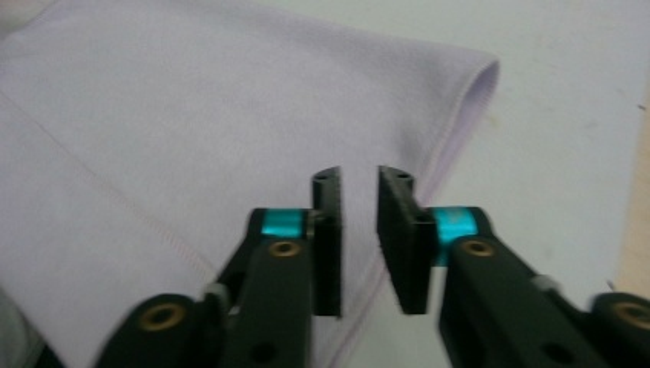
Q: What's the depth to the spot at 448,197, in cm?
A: 16.5 centimetres.
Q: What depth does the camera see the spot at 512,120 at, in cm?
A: 19.4 centimetres.
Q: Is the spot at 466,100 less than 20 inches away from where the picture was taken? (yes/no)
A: Yes.
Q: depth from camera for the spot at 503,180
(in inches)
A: 6.6 inches.
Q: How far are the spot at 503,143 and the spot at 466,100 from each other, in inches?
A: 1.4 inches.
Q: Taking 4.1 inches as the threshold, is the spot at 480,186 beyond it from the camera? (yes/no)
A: Yes.
